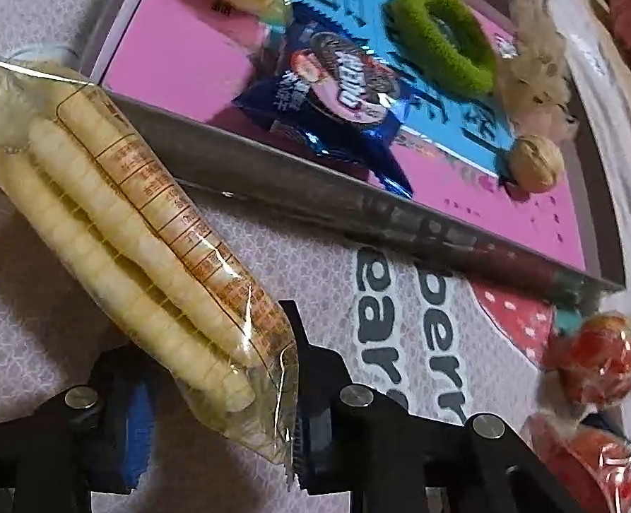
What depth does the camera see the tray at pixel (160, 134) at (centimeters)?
10 cm
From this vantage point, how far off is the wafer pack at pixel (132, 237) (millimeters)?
75 mm
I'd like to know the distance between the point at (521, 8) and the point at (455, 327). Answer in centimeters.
17 cm
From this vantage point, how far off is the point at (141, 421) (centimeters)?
8 cm
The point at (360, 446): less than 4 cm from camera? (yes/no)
no
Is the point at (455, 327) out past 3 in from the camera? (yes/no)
yes
